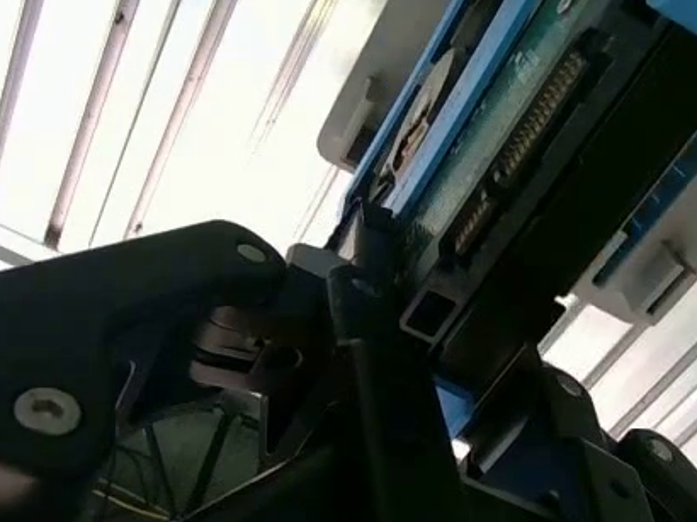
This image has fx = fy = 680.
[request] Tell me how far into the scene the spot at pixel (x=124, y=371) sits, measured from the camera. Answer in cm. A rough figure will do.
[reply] 9 centimetres.
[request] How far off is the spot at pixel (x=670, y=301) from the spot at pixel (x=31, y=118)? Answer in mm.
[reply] 345 millimetres.
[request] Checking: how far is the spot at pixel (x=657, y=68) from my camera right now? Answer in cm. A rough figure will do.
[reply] 10 centimetres.
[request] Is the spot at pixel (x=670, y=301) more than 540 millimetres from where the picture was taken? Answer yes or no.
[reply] No.
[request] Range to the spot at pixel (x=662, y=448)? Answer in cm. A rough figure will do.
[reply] 11 centimetres.
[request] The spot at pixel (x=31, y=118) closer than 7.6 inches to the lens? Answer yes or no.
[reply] No.
